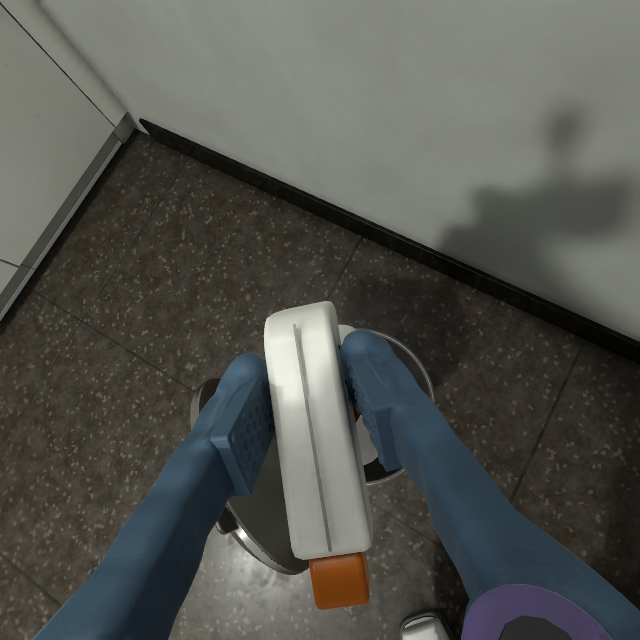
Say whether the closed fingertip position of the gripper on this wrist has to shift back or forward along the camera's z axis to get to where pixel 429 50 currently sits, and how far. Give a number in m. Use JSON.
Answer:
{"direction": "forward", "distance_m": 0.304}

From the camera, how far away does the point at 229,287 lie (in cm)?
103.9

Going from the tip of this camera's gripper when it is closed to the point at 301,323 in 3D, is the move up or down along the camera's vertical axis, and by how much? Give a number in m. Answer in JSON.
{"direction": "up", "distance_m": 0.020}

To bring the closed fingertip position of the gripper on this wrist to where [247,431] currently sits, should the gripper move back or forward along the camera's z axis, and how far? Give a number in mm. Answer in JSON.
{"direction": "back", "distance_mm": 26}

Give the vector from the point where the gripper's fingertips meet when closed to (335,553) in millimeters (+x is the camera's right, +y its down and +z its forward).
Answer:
(7, 45, -28)

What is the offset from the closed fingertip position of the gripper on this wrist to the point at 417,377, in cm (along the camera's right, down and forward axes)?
(17.8, 8.2, 53.5)

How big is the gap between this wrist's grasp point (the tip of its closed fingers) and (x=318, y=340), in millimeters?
20

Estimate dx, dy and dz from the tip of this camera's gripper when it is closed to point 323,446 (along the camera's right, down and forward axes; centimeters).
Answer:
(0.4, 1.7, -2.2)

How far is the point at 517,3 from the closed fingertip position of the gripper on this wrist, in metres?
0.427

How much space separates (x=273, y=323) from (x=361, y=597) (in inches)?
3.32

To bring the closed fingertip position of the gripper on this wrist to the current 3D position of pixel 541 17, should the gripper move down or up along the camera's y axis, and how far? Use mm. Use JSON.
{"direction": "up", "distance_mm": 304}

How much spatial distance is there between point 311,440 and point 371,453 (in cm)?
15.3

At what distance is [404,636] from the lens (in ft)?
2.552

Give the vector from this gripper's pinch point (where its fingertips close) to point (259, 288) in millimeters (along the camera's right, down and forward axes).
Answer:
(-163, -107, 893)

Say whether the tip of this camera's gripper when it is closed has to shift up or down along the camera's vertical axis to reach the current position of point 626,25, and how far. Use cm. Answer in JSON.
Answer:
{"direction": "up", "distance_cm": 27.6}

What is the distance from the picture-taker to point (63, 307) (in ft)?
3.587

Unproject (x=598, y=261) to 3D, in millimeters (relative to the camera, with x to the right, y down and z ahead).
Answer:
(467, -98, 627)

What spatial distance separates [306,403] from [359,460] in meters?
0.025

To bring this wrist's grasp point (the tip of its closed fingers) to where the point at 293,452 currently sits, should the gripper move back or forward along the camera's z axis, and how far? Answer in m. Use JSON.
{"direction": "back", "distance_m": 0.021}

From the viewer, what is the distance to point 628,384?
2.827 feet
